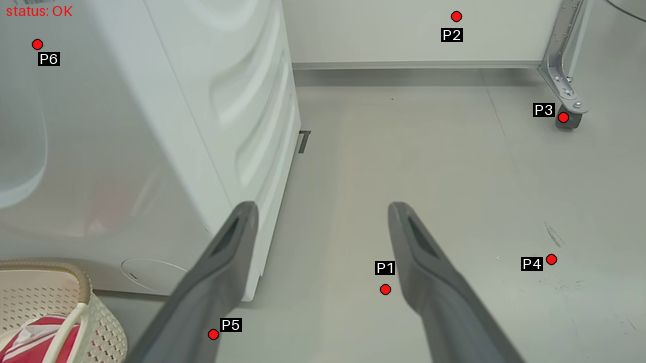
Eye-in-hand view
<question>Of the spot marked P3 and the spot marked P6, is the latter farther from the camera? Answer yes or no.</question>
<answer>no</answer>
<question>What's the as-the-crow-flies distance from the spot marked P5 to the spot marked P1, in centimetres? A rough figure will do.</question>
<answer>46</answer>
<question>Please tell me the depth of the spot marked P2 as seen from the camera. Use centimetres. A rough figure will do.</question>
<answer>75</answer>
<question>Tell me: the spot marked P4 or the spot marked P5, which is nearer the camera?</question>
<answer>spot marked P5</answer>
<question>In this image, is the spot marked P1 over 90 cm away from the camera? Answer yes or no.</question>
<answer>no</answer>
